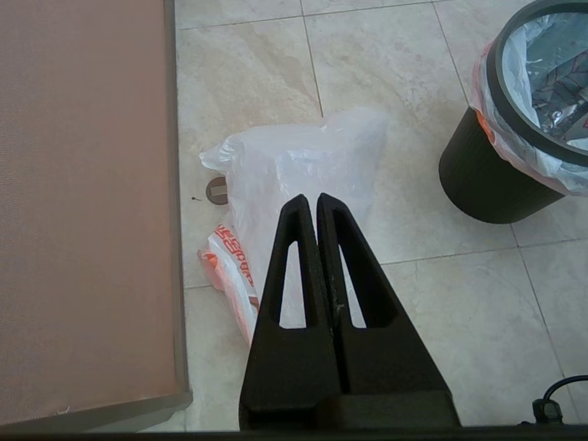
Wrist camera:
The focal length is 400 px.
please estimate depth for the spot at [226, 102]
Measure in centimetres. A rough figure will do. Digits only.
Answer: 85
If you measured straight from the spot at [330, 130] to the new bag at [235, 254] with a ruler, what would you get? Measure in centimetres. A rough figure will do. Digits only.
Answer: 27
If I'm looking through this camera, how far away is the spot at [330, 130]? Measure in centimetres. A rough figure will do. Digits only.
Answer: 69
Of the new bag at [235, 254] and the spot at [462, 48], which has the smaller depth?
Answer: new bag at [235, 254]
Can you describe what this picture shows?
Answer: A black two-fingered gripper points down at a tiled floor where plastic bags lie between a flat brown surface and a dark, lined trash bin.
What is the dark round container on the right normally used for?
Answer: It is normally used for holding trash.
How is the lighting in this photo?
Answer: Fairly even, slightly dim
